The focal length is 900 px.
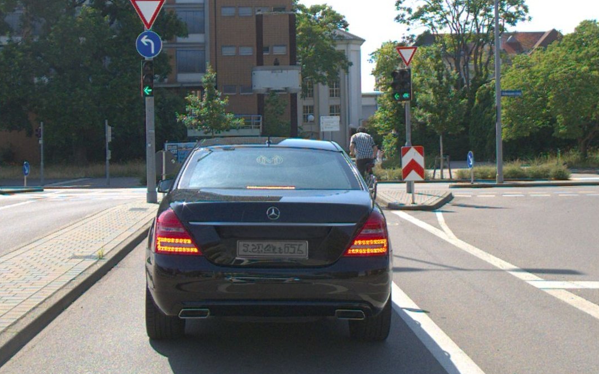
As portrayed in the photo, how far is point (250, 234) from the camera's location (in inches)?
237

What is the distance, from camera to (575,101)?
5005cm

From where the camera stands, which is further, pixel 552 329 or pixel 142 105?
pixel 142 105

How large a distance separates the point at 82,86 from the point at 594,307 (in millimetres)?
53384

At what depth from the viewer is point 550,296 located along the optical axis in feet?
30.0

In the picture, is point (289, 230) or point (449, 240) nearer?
point (289, 230)

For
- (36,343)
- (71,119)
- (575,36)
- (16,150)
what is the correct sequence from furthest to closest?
(16,150), (71,119), (575,36), (36,343)

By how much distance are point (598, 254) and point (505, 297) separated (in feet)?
13.7

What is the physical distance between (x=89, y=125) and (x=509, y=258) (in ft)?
162

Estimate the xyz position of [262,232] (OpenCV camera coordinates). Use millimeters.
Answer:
(-248, 290, 6077)

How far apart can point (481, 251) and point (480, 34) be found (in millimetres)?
67187

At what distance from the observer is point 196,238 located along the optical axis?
605cm

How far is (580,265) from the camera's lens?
11.4m

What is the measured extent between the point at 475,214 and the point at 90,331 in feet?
42.4

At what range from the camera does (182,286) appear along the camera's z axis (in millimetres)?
5963

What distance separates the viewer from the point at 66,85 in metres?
58.0

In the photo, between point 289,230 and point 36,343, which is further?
point 36,343

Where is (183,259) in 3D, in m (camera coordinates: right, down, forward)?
(-0.77, 0.46, 6.02)

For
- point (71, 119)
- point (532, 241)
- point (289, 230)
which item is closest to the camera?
point (289, 230)

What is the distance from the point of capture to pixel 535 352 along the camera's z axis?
676 centimetres

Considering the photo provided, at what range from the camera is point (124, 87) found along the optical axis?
58.8m

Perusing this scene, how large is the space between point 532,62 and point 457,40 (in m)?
24.8

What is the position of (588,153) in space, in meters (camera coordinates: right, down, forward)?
(17.05, -1.89, 53.87)
